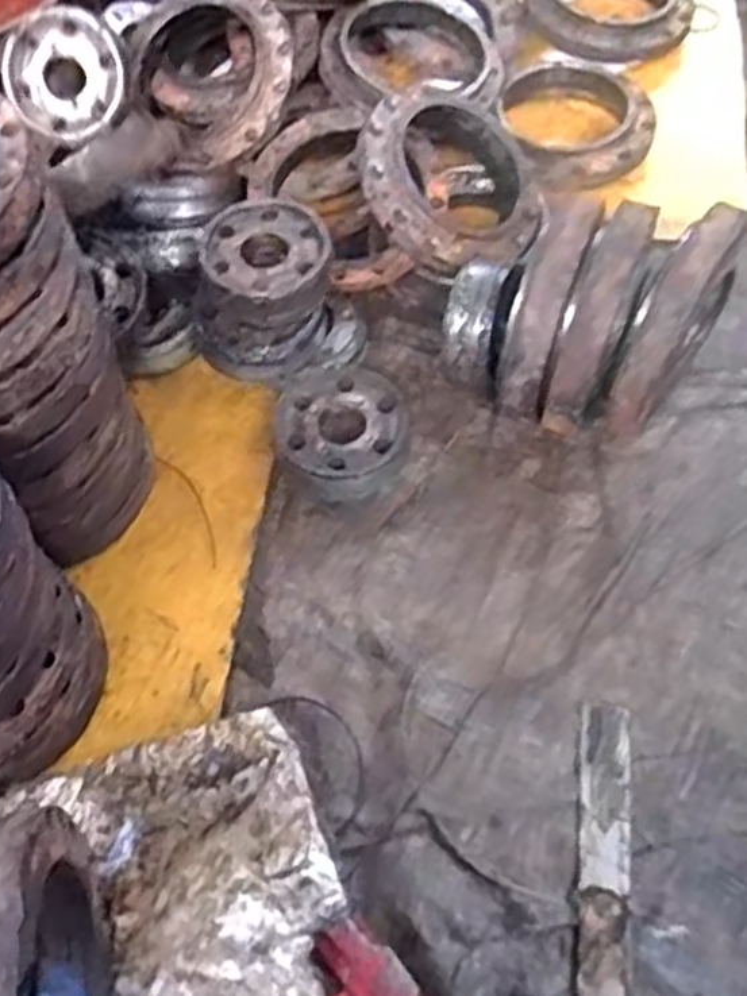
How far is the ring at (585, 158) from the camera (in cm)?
107.9
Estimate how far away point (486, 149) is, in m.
0.918
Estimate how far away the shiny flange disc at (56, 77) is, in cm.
95.2
